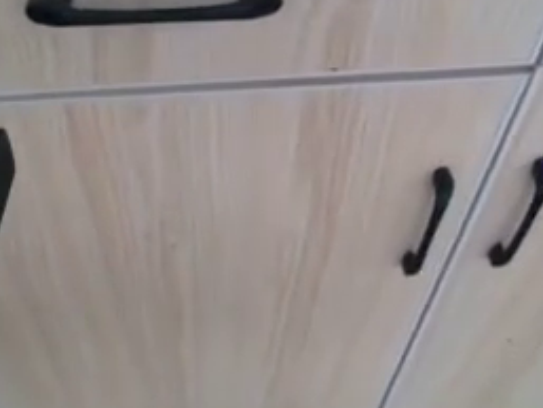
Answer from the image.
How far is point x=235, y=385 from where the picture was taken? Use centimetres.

It's about 80.0 centimetres away.

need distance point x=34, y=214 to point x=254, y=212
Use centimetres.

It's about 16.9 centimetres.

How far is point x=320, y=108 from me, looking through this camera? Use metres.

It's roughly 0.472 metres from the lens.

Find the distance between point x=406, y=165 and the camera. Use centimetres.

Roughly 54.0 centimetres.

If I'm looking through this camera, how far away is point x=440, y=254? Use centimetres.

About 63.7 centimetres.

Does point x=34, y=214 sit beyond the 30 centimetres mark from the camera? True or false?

True

